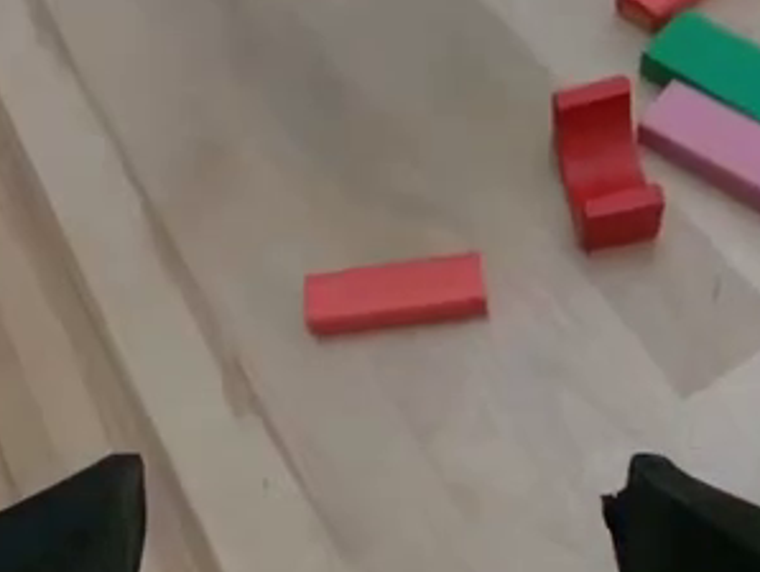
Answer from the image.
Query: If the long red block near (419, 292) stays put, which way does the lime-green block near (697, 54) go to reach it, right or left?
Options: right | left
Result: left
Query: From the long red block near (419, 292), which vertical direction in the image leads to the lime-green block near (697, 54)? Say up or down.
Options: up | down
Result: up
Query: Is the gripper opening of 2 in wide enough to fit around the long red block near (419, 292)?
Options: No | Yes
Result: Yes
